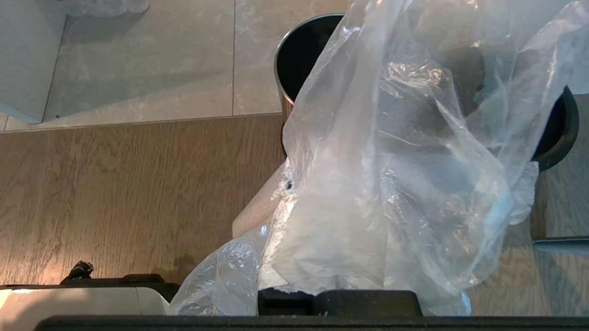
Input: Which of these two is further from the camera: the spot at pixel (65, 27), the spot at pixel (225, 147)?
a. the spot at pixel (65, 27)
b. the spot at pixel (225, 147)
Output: a
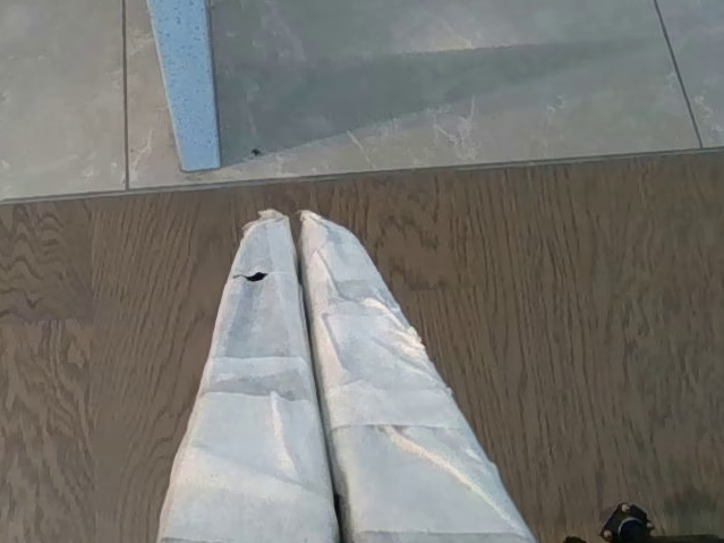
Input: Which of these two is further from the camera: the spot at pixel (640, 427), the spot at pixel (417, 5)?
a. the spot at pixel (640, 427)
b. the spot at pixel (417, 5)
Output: b
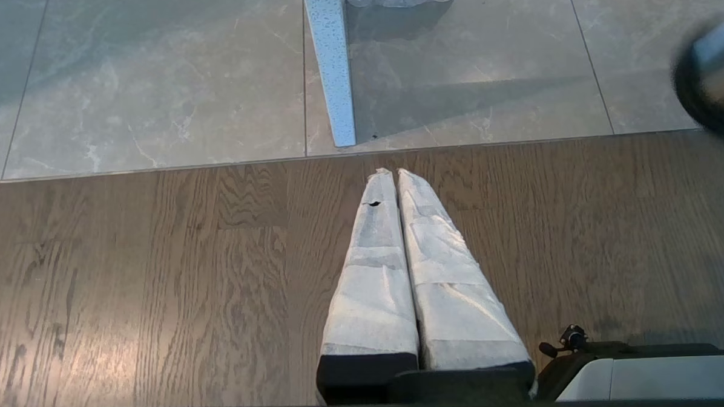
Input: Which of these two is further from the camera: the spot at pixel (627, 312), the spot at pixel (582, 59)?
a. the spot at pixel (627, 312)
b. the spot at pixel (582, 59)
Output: b
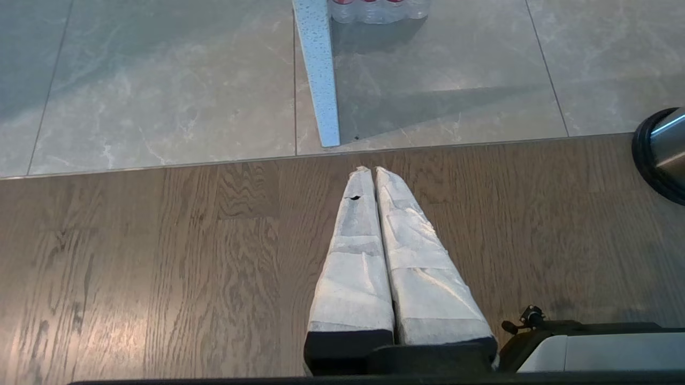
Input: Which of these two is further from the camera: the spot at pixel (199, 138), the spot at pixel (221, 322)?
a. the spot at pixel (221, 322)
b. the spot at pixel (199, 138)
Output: b
